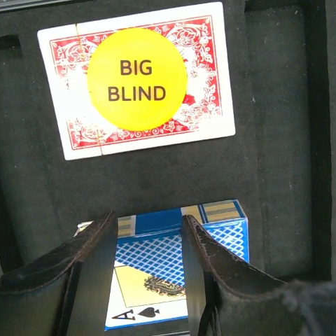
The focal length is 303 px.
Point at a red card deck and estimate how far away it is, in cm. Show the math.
Location: (73, 134)
Edge pixels: (52, 95), (228, 68)
Size in pixels = √((228 - 52)² + (95 - 68)²) = 178 px
Actual size ≈ 9.0 cm
Distance = focal length × actual size / size in pixels = 303 × 9.0 / 178 = 15.3 cm
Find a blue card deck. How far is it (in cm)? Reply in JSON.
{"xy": [147, 255], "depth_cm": 16.4}
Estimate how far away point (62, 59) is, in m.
0.15
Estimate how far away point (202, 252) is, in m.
0.09
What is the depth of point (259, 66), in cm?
17.7
